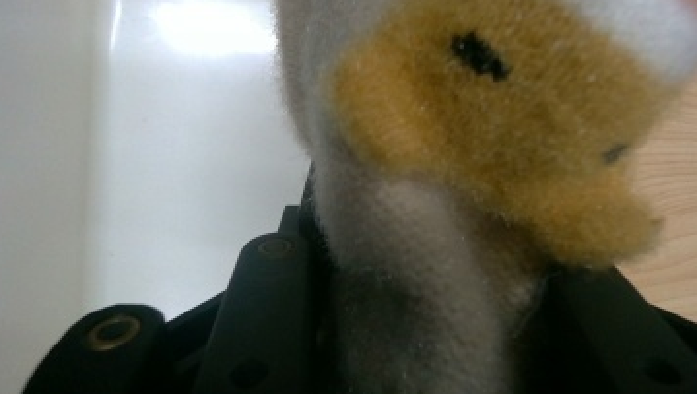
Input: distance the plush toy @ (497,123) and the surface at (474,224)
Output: roughly 0.6 inches
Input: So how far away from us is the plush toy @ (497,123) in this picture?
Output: roughly 2.3 inches
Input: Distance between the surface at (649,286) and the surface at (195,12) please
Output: roughly 12.5 inches
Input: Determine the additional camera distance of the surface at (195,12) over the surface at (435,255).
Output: roughly 6.0 inches
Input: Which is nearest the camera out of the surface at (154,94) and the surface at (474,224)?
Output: the surface at (474,224)
